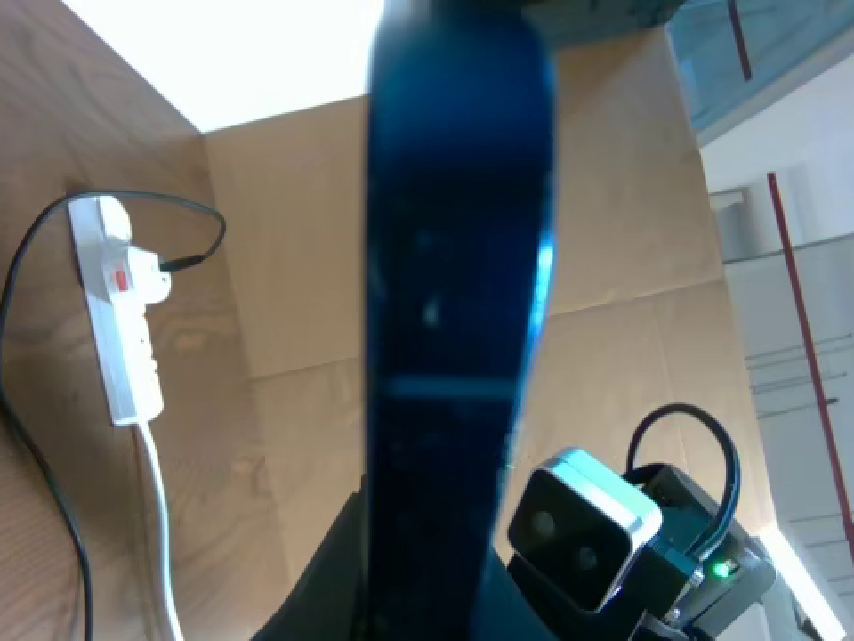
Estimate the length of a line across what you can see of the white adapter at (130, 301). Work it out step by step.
Real size: about 20.1 cm
Edges: (109, 197), (154, 416)
Apparent size = sqrt((154 - 109)^2 + (416 - 197)^2) = 224 px
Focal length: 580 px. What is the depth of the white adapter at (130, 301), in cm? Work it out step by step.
Depth = focal length * real size / apparent size = 580 * 20.1 / 224 = 52.0 cm
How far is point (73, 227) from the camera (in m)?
0.496
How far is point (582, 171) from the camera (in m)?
0.905
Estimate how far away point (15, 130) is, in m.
0.445
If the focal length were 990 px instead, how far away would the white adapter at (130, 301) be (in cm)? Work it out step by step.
Depth = focal length * real size / apparent size = 990 * 20.1 / 224 = 88.8 cm
